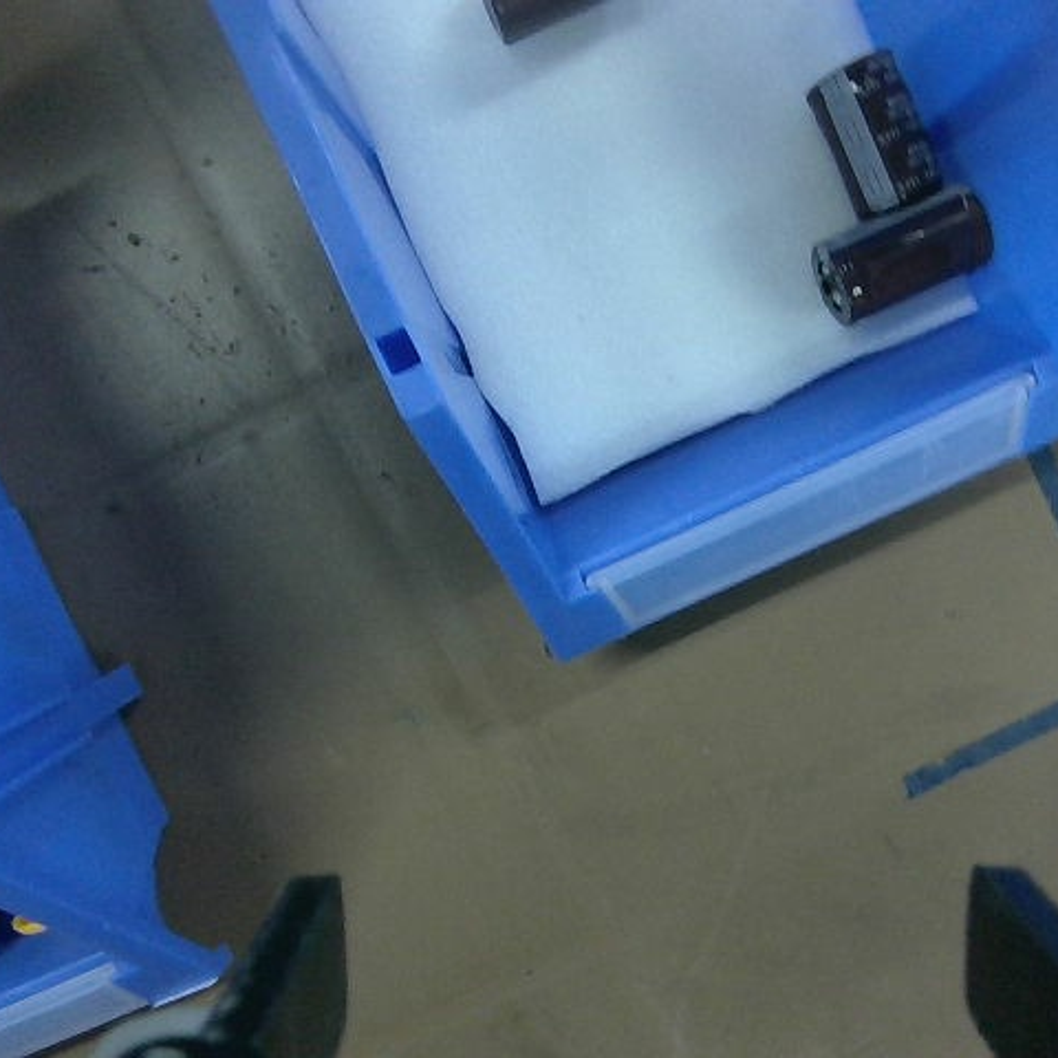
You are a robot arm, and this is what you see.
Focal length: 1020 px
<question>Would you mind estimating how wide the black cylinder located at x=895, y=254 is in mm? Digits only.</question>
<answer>29</answer>
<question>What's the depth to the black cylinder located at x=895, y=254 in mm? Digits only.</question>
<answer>346</answer>
